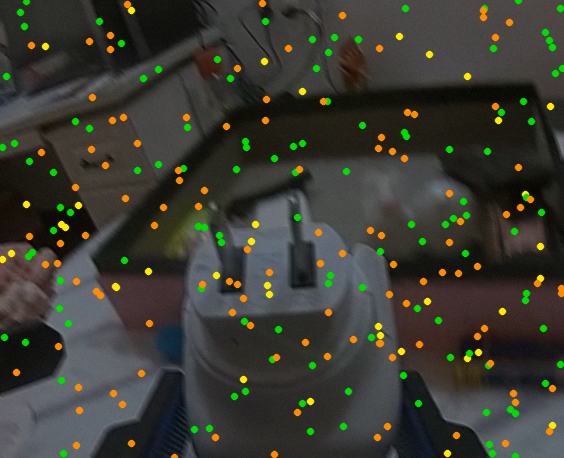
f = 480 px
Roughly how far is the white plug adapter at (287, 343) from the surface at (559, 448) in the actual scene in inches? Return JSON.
{"result_in": 6.2}

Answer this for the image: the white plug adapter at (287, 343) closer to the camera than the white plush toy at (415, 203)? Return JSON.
{"result": true}

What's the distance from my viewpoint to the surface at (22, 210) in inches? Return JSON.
{"result_in": 89.1}

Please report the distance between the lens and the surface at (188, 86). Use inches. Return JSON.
{"result_in": 49.8}

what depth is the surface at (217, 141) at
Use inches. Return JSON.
{"result_in": 16.8}

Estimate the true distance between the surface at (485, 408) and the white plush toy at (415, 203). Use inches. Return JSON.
{"result_in": 4.8}

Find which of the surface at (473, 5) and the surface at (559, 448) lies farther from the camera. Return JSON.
{"result": "surface at (473, 5)"}

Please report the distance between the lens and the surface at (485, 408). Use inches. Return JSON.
{"result_in": 7.6}

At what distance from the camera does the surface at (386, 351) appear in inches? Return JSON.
{"result_in": 3.8}

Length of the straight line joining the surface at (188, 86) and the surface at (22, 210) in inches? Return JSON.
{"result_in": 59.3}

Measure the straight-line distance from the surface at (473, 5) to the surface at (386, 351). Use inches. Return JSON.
{"result_in": 50.5}

